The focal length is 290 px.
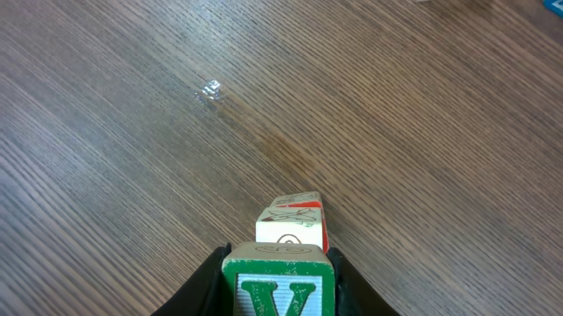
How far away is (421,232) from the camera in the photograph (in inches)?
6.99

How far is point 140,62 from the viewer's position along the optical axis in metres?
0.197

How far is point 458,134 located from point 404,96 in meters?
0.040

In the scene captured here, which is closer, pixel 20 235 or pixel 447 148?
pixel 447 148

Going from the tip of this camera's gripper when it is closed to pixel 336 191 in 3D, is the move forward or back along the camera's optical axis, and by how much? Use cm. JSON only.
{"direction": "forward", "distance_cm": 8.9}

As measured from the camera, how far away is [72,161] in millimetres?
209

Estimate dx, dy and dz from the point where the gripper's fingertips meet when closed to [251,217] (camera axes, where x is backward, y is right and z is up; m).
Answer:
(-0.097, -0.018, -0.006)

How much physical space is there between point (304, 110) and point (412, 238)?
106mm

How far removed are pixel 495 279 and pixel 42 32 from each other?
0.350 metres

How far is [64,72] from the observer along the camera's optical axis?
20.6cm

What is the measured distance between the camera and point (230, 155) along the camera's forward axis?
0.630ft

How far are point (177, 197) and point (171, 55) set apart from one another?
0.320 ft

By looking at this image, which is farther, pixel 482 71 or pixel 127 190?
pixel 127 190

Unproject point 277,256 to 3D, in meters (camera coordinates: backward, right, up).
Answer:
(-0.083, 0.000, -0.029)

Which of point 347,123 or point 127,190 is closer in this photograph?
point 347,123

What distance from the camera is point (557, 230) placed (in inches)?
6.58

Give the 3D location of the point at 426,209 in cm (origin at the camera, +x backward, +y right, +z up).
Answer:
(-17.7, 9.2, -3.2)

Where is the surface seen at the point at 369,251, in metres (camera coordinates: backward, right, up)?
(-0.183, 0.058, -0.061)

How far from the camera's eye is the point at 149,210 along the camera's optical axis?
202 millimetres

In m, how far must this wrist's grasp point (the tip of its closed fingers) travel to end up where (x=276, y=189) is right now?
0.095

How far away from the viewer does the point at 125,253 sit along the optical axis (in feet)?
0.679

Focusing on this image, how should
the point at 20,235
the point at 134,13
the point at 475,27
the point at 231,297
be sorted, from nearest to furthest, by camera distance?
1. the point at 231,297
2. the point at 475,27
3. the point at 134,13
4. the point at 20,235

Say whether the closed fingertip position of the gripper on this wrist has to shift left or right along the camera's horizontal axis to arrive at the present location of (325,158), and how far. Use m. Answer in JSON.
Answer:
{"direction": "right", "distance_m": 0.030}

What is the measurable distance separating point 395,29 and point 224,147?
0.131 meters

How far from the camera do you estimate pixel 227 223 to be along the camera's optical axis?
19.5cm

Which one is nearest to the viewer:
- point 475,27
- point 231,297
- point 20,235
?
point 231,297

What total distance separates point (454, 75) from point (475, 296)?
0.448 feet
